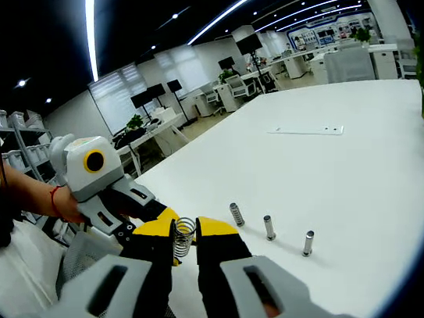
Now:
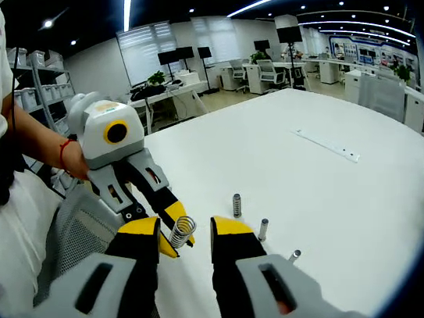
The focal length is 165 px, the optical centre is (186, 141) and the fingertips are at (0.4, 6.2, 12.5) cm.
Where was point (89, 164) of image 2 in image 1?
[77, 197]
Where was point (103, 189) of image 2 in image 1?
[93, 217]
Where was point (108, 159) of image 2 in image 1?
[94, 190]
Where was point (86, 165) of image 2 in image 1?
[74, 199]
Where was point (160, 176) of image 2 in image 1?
[145, 192]
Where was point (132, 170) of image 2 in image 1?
[118, 195]
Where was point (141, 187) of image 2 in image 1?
[130, 207]
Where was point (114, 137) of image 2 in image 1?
[94, 166]
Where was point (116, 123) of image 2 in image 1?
[92, 151]
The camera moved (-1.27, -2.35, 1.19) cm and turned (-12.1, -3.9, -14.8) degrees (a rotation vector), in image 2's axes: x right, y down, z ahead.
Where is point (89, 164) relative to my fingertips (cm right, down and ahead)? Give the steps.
Same point in image 1: (77, 197)
Lens distortion: too large to triangulate
Depth ≈ 16.3 cm
Right of the camera ≈ -11.0 cm
Down from the camera ≈ 2.6 cm
Offset = (right, down, depth) − fingertips = (-11.0, 2.6, 16.3) − (0.4, 6.2, 12.5) = (-11.4, -3.6, 3.8) cm
Between the fingers? no
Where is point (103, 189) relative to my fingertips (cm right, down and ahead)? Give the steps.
Same point in image 1: (93, 217)
Lens distortion: too large to triangulate
Depth ≈ 15.6 cm
Right of the camera ≈ -8.9 cm
Down from the camera ≈ 5.2 cm
Offset = (right, down, depth) − fingertips = (-8.9, 5.2, 15.6) − (0.4, 6.2, 12.5) = (-9.3, -1.0, 3.1) cm
Between the fingers? no
